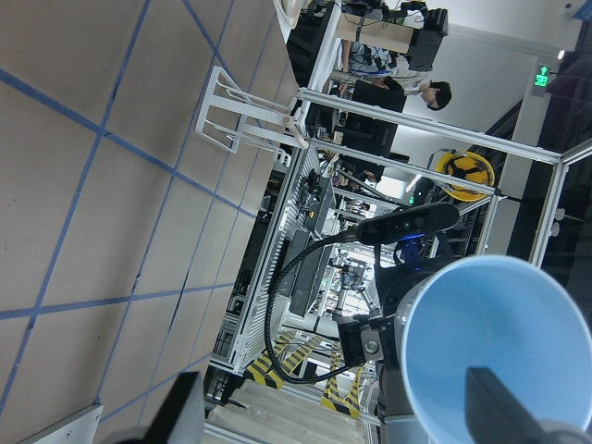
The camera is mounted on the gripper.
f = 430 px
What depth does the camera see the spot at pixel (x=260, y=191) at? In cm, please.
The depth is 144.6 centimetres.
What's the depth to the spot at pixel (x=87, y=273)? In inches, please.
Estimated at 24.5 inches.
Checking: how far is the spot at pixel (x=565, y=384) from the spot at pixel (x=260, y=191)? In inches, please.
roughly 49.9 inches
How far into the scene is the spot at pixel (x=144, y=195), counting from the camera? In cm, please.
Approximately 71.0 centimetres.
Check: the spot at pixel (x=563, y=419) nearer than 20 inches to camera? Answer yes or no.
yes
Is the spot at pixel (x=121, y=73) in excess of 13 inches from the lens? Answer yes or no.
yes
